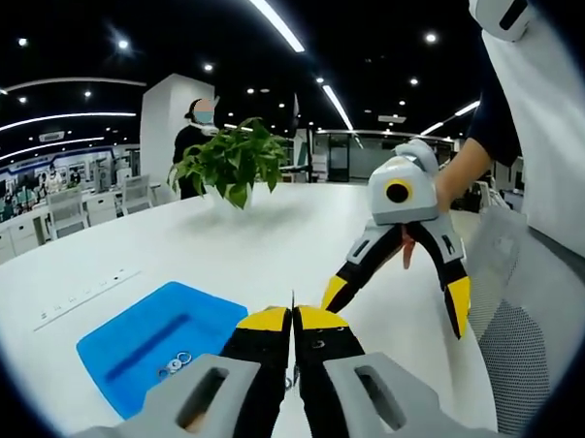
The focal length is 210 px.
Give me the range from the camera to the spot at pixel <128, 245>. 42.9cm
how far away is the spot at pixel <434, 358> from the camera in this shot 14.7cm
Compute the depth difference, the spot at pixel <411, 302> minus the spot at pixel <241, 355>. 19.0cm
Range to the spot at pixel <181, 87>? 248.7cm
distance camera the spot at pixel <407, 176> 16.8cm
